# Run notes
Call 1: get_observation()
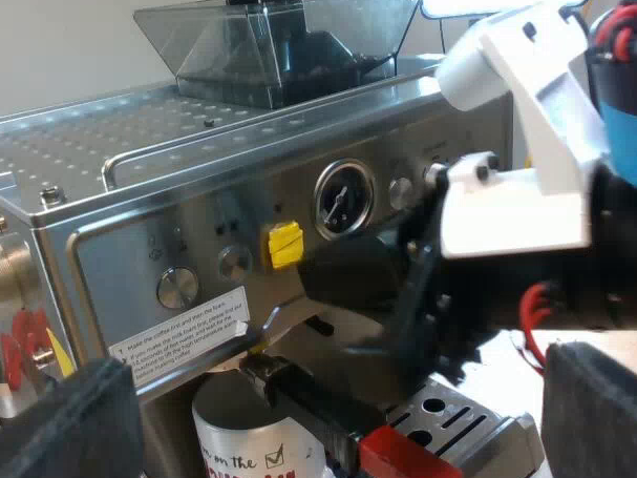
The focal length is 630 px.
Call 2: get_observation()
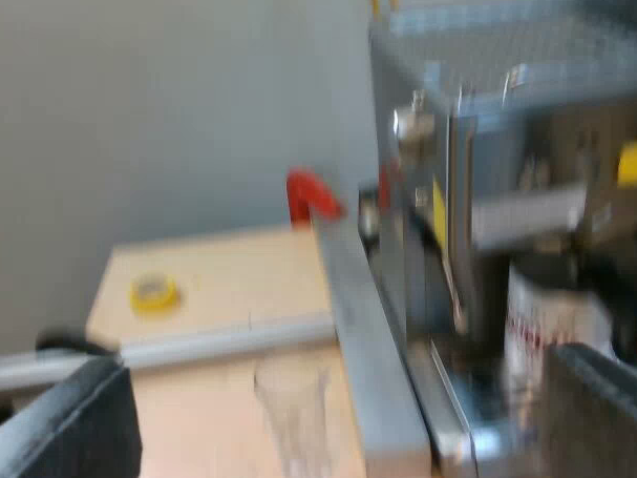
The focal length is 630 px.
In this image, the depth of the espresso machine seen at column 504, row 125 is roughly thirty-five centimetres.
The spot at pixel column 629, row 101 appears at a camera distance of thirty-five centimetres.
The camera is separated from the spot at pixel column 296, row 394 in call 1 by thirty-three centimetres.
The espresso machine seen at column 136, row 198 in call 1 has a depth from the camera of twenty-seven centimetres.
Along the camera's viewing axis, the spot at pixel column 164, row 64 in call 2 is eighty-seven centimetres out.
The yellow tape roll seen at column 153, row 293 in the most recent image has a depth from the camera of seventy-seven centimetres.
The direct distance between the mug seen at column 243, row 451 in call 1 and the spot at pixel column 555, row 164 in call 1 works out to twenty-six centimetres.
